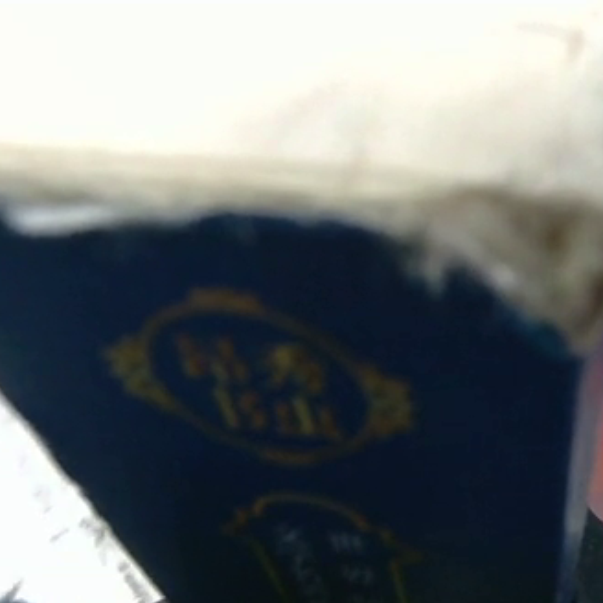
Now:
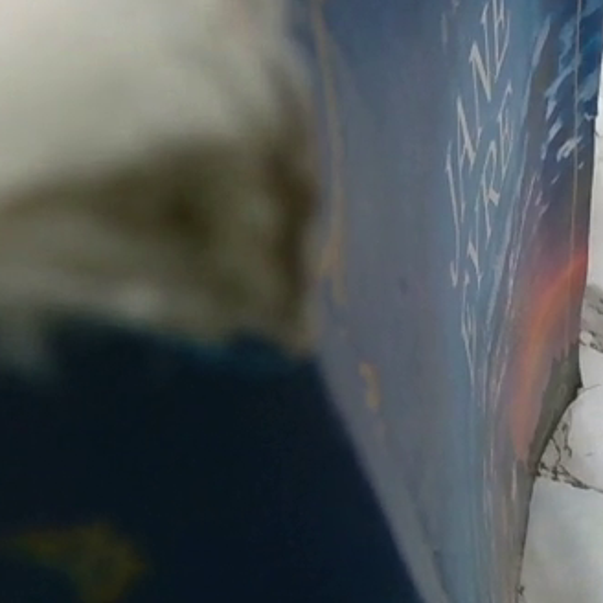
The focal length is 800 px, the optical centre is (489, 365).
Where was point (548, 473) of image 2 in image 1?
hidden
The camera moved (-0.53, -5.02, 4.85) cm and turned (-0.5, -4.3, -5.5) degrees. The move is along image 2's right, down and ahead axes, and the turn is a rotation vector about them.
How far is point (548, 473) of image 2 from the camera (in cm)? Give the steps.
Same point in image 1: hidden, so can't triangulate
Depth: about 24.7 cm
